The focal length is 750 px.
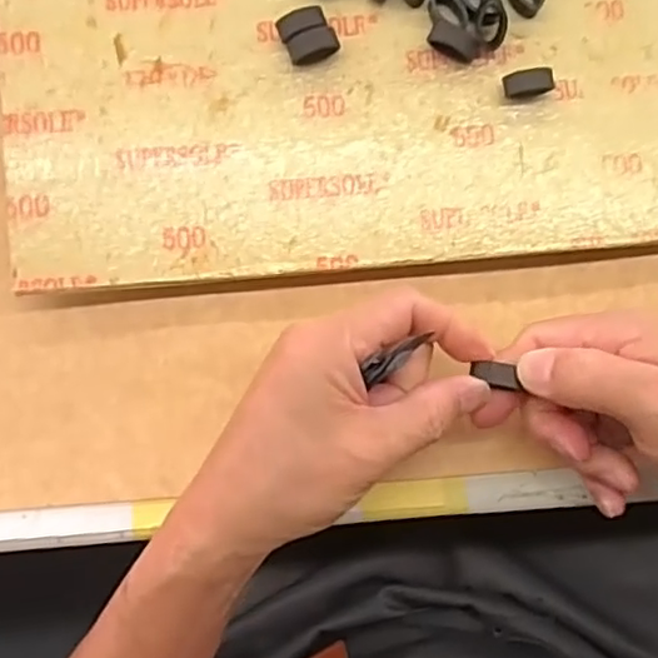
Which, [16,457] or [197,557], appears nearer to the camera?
[197,557]

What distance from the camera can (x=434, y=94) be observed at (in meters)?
0.33

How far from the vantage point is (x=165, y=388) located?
34.1cm

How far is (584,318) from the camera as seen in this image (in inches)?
11.60

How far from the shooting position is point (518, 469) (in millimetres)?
334

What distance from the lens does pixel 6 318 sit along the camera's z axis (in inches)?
13.70

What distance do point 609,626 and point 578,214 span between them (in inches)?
11.37

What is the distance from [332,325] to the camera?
0.28 metres

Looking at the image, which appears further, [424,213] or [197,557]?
[424,213]

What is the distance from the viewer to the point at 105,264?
1.082 feet

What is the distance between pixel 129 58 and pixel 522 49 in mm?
176

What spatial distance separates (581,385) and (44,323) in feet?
0.77

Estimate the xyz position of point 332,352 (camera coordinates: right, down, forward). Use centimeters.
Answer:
(0.1, 0.8, 27.5)

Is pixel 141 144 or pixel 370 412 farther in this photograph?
pixel 141 144

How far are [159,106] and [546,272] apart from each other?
0.19 meters

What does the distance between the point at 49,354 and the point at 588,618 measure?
35.8 cm

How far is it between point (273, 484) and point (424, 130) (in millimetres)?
169

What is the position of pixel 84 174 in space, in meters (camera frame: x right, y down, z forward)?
(-0.106, -0.067, 0.331)

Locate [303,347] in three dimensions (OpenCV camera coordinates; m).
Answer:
(-0.009, 0.007, 0.276)

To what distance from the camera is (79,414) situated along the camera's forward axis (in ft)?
1.12

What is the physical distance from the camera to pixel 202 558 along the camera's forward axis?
28.0cm
